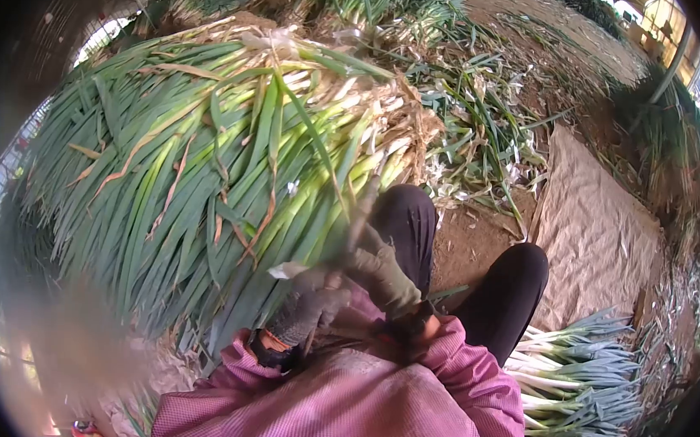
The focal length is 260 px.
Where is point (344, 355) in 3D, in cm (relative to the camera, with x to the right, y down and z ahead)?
(-0.8, 19.2, 32.1)

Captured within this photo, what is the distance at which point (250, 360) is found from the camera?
28.1 cm

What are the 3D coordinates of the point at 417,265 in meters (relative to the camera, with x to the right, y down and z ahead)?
(0.134, 0.095, 0.490)

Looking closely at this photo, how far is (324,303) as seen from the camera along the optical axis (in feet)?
1.008

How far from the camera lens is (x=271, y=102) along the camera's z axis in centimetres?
50.8

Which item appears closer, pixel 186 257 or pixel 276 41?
pixel 186 257

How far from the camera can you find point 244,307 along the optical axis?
49.3cm

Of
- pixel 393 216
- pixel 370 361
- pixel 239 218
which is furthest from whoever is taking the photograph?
pixel 393 216

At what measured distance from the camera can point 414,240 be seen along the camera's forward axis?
49.0 cm

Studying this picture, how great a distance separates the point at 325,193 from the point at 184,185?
0.992ft

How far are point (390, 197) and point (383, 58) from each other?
1130mm

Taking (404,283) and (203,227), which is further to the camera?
(203,227)

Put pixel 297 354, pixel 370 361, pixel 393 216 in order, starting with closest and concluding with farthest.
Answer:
pixel 370 361 → pixel 297 354 → pixel 393 216

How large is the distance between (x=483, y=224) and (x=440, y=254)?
21.7 cm

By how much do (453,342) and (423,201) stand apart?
295mm

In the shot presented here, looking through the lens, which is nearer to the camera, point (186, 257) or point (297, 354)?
point (297, 354)

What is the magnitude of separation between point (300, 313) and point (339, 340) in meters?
0.149

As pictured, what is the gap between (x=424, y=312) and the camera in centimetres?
34.0

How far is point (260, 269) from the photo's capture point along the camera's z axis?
0.498 m

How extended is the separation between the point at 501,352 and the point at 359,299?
0.309m

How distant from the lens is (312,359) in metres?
0.362

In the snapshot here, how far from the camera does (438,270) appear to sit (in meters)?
0.877

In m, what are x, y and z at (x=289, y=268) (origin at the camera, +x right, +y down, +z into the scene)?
(-0.100, 0.082, 0.403)
